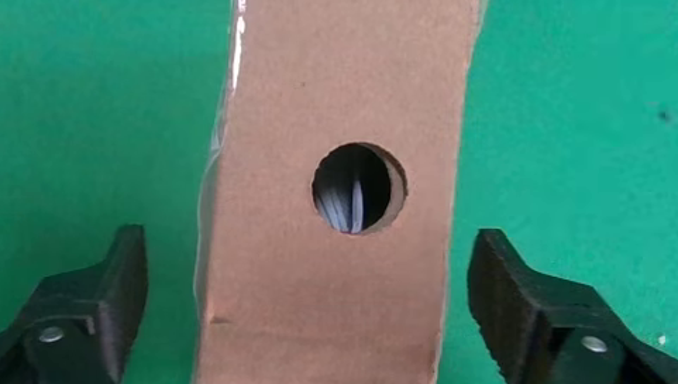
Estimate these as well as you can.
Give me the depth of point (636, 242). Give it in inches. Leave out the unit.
15.6

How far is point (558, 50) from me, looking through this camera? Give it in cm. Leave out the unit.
39.8

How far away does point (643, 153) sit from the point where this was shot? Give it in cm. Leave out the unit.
40.0

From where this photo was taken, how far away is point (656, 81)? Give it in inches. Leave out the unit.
15.9

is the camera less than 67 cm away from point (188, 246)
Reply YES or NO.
YES

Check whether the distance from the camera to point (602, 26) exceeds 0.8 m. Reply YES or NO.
NO

